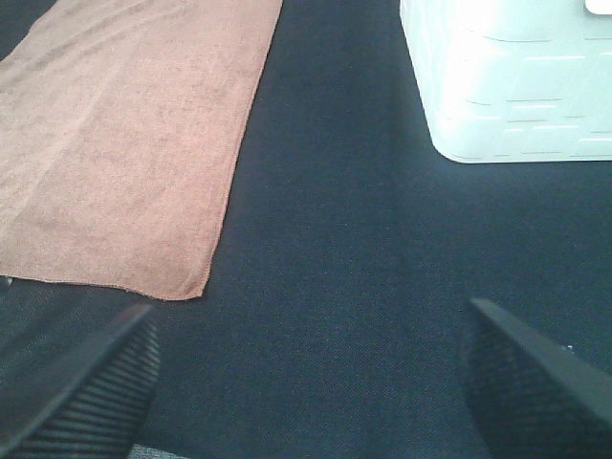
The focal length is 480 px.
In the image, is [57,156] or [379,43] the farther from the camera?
[379,43]

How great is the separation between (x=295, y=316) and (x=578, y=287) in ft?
0.765

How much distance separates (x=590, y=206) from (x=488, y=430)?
41.3 centimetres

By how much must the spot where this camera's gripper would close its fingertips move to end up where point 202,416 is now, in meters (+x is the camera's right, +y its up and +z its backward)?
(-0.073, -0.111, -0.216)

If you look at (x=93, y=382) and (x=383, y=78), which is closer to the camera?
(x=93, y=382)

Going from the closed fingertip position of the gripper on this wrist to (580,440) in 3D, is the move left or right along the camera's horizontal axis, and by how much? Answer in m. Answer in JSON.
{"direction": "right", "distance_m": 0.042}

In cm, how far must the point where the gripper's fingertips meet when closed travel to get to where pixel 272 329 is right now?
26.4

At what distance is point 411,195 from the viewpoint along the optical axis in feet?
1.512

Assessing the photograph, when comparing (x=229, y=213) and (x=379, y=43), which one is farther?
(x=379, y=43)

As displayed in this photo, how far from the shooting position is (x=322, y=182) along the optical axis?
0.473 m

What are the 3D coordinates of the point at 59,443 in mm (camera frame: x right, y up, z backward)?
(-38, -36, -75)

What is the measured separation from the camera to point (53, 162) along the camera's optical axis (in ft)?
1.613

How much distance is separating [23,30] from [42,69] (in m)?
0.104

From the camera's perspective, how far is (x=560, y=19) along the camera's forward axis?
13.79 inches

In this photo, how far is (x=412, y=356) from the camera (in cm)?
36.1

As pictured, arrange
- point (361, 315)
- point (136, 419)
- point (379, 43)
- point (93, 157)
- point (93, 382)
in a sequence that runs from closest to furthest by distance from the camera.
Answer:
point (93, 382) → point (136, 419) → point (361, 315) → point (93, 157) → point (379, 43)

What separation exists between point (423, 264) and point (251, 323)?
0.153 m

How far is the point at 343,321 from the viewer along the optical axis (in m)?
0.379

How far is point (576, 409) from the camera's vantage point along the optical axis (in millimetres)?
75

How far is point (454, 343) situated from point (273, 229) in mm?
181

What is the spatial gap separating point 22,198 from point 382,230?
1.123 feet

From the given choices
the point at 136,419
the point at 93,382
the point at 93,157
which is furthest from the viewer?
the point at 93,157

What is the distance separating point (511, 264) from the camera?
41.1cm

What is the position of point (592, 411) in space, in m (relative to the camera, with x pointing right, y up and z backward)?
(0.042, -0.029, -0.071)

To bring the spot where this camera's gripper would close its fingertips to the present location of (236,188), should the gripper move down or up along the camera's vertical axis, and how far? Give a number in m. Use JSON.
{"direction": "up", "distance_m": 0.055}

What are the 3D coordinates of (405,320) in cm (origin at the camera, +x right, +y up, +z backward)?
(7.9, -8.5, -37.9)

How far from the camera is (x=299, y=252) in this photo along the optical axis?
0.420 metres
